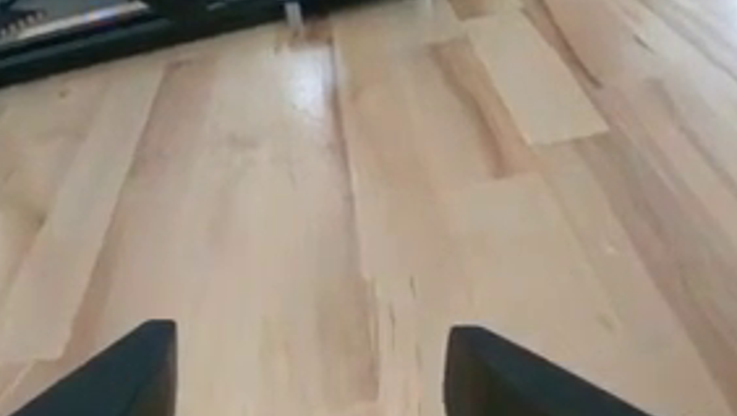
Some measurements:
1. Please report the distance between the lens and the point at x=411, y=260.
~39.7 cm
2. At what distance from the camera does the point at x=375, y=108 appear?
~54.1 cm
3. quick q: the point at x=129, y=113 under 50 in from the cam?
yes
